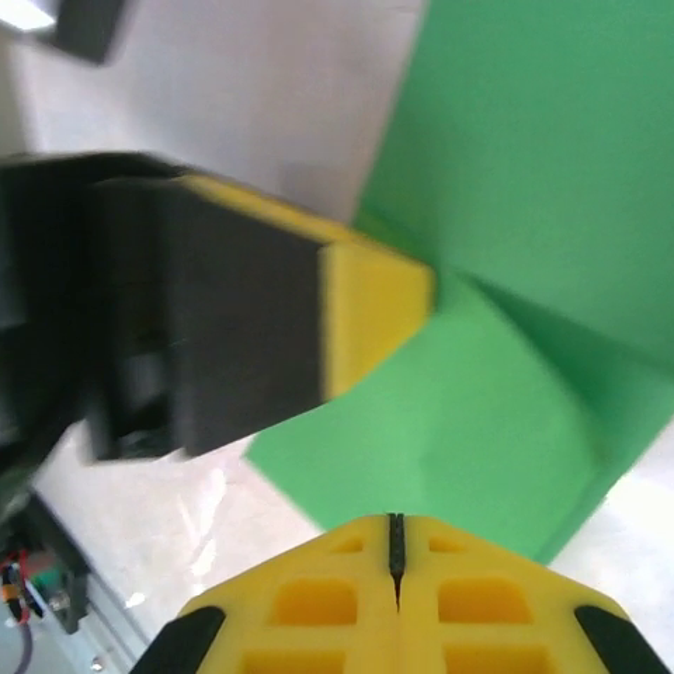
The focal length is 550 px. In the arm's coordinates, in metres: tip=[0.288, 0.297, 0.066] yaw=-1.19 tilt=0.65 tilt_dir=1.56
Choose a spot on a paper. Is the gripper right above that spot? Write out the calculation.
Paper: at (621, 169)
Where the gripper would land: (532, 432)
Offset right in the image ≈ 0.017 m
Offset up in the image ≈ 0.063 m
Image right, in the arm's axes = (cos(yaw), sin(yaw)) = (cos(-1.19), sin(-1.19)) = (0.372, -0.928)
Image up, in the arm's axes = (-sin(yaw), cos(yaw)) = (0.928, 0.372)
Move = offset right · image right + offset up · image up = 0.017 · (0.372, -0.928) + 0.063 · (0.928, 0.372) = (0.065, 0.008) m
Goal = tip + move = (0.288, 0.297) + (0.065, 0.008) = (0.353, 0.305) m
Distance to move = √(0.065² + 0.008²) = 0.065 m
Lined up (within 0.02 m)? 0.065 ≥ 0.02, so no
